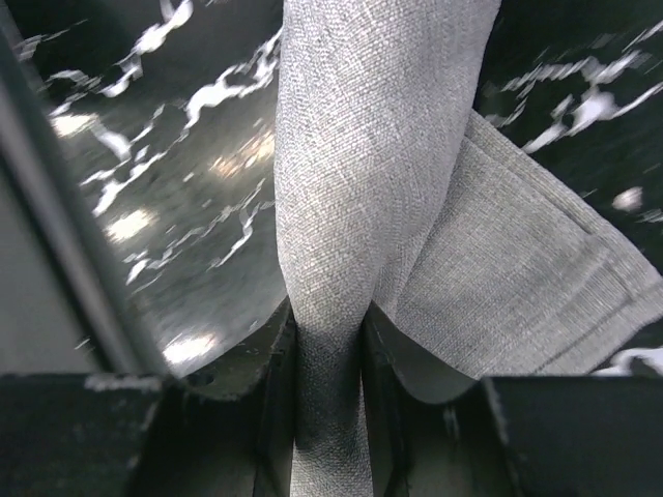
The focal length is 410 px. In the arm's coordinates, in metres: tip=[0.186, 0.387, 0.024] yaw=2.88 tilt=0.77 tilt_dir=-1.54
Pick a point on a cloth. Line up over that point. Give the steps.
Cloth: pixel (410, 209)
Spot straight below the gripper: (340, 296)
Offset right in the image ~ 0.030 m
Offset up in the image ~ 0.036 m
Image right, in the arm's axes = (cos(yaw), sin(yaw)) = (cos(2.88), sin(2.88)) = (-0.966, 0.259)
Image up, in the arm's axes = (-sin(yaw), cos(yaw)) = (-0.259, -0.966)
Move = offset right * image right + offset up * image up = 0.030 * (-0.966, 0.259) + 0.036 * (-0.259, -0.966) = (-0.038, -0.027) m
New position = tip + move = (0.186, 0.387) + (-0.038, -0.027) = (0.148, 0.360) m
Distance to move = sqrt((-0.038)**2 + (-0.027)**2) = 0.047 m
Lined up to begin with (within 0.02 m)? 0.047 >= 0.02, so no
